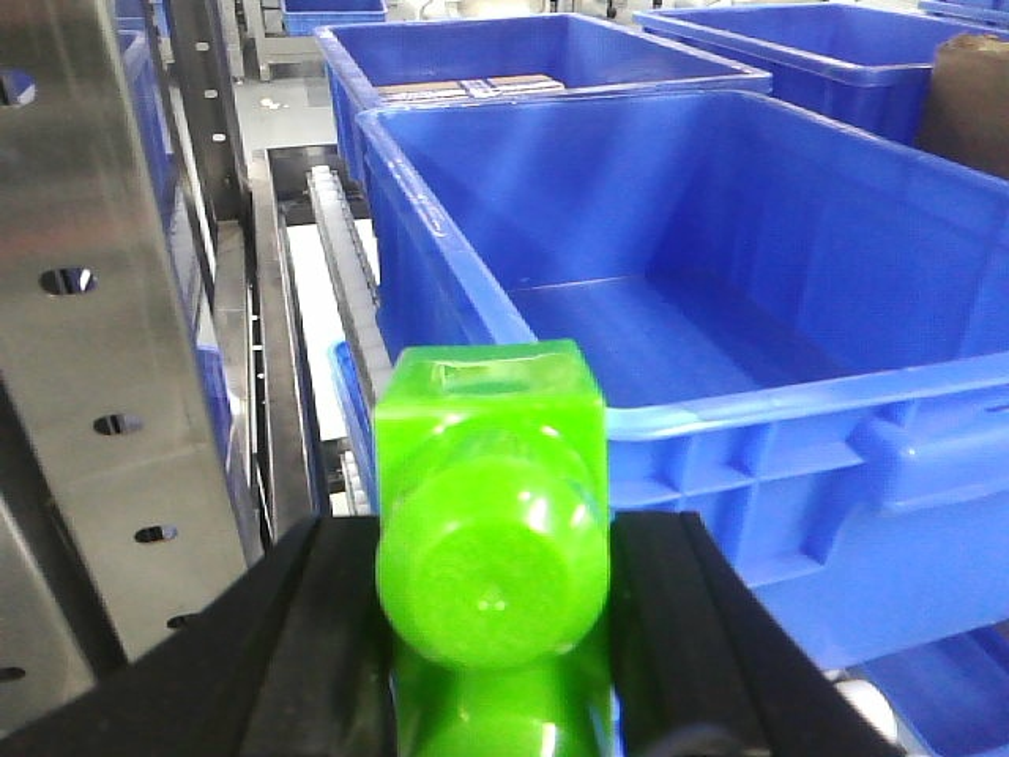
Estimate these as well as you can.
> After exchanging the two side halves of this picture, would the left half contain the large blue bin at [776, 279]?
yes
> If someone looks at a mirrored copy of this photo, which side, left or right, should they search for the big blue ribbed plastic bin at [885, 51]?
left
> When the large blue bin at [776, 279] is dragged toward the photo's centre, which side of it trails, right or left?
right
